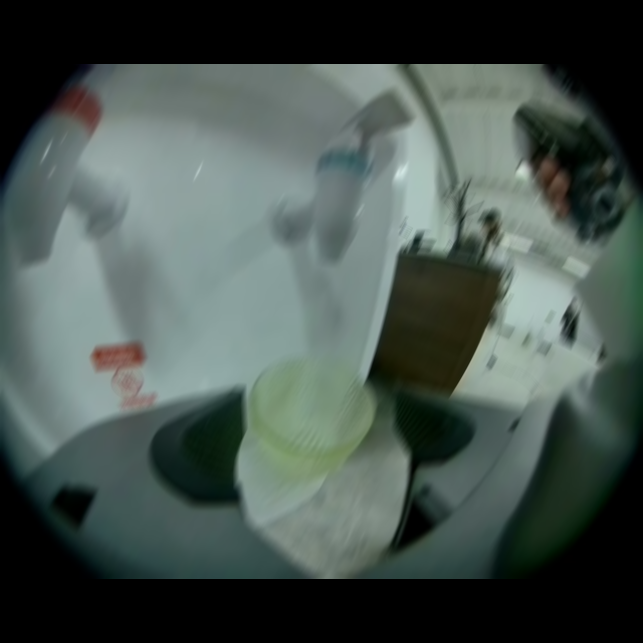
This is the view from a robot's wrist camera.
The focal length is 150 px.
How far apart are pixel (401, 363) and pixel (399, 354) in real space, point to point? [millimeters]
40

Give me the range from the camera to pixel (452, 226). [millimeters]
2085

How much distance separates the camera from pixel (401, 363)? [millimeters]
639

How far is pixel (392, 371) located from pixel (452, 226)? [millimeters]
3271

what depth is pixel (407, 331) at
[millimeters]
592

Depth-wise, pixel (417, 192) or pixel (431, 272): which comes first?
pixel (431, 272)

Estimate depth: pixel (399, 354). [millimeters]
641

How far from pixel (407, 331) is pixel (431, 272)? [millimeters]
253

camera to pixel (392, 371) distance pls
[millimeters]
685

